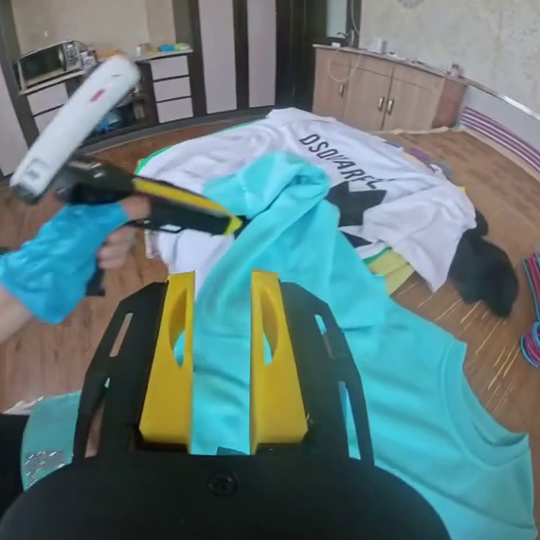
Now determine: the spot at (x=193, y=135) or the spot at (x=413, y=229), which is farther from the camera?
1. the spot at (x=413, y=229)
2. the spot at (x=193, y=135)
2
Estimate depth: the spot at (x=312, y=420). Give it in feet.
0.2 ft
Where along the depth axis is the spot at (x=410, y=463), counting from the camera?
1. 0.9 ft
2. 0.6 ft
1
Depth order question: does the spot at (x=291, y=55) come after the spot at (x=387, y=86) going away from the camera?
1. Yes
2. No
1
Camera-to-spot at (x=199, y=83) range?
1. 12.2 ft
2. 8.3 ft
2
How much is the distance from the spot at (x=312, y=420) to the spot at (x=199, y=83)?
1. 11.0 ft
2. 21.5 ft
1
